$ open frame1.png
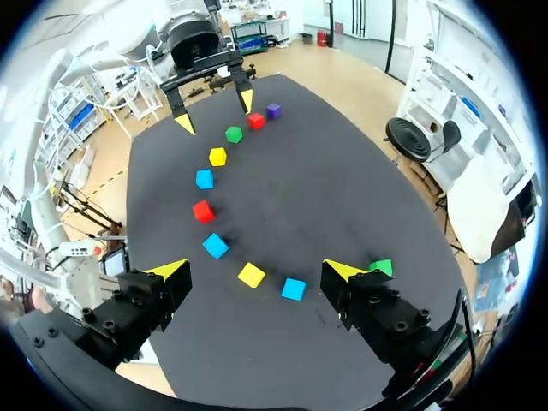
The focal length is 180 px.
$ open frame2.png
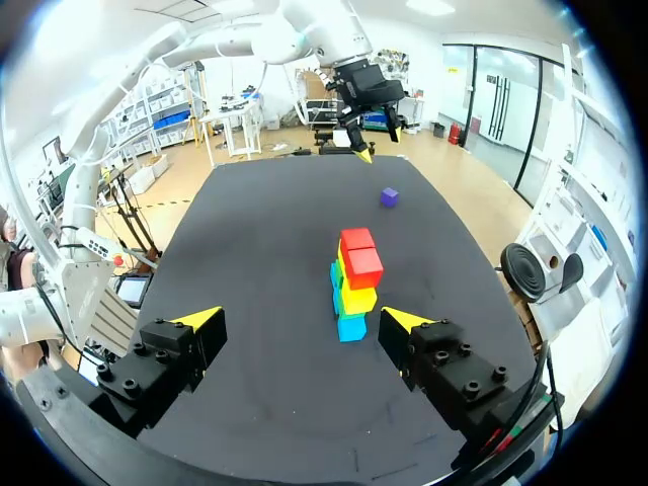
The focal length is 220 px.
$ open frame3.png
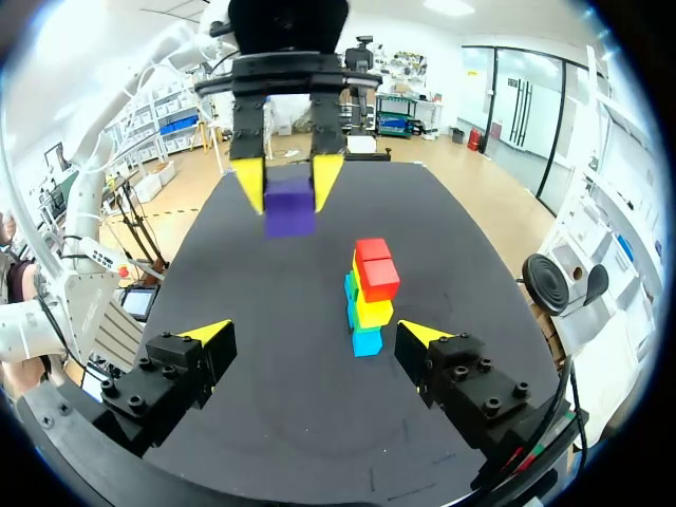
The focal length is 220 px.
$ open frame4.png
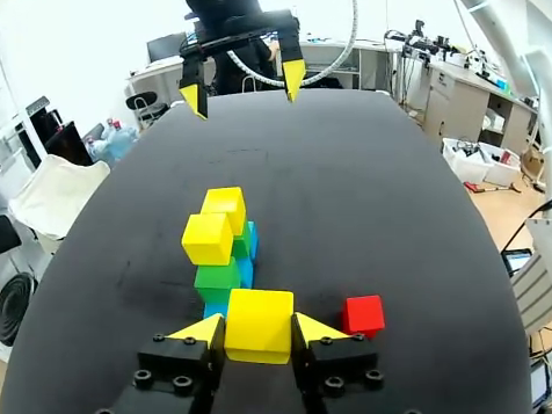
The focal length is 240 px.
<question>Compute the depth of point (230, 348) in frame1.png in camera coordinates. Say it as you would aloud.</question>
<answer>two hundred twenty-six millimetres</answer>
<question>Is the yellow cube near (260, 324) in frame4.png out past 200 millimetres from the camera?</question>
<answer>no</answer>
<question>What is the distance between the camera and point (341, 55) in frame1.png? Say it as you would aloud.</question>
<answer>two thousand five hundred ninety-one millimetres</answer>
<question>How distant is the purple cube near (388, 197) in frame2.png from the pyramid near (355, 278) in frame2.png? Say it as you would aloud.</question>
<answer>three hundred twenty-one millimetres</answer>
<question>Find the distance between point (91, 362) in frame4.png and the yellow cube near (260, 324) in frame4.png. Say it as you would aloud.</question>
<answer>two hundred thirty-one millimetres</answer>
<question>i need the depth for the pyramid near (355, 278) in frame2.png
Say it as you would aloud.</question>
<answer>two hundred millimetres</answer>
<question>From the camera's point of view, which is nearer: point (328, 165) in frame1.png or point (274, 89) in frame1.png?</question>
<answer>point (328, 165) in frame1.png</answer>
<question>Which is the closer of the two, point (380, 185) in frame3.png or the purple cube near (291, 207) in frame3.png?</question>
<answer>the purple cube near (291, 207) in frame3.png</answer>
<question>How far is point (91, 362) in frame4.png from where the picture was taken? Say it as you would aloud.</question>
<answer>one hundred sixty-six millimetres</answer>
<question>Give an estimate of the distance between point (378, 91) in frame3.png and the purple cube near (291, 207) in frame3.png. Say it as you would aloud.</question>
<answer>four thousand five hundred seventy-nine millimetres</answer>
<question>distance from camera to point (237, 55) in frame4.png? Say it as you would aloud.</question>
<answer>one thousand five hundred seventy-two millimetres</answer>
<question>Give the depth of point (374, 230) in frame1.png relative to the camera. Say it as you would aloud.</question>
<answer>two hundred ninety-five millimetres</answer>
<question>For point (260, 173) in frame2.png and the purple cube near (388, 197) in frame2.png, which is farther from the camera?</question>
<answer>point (260, 173) in frame2.png</answer>
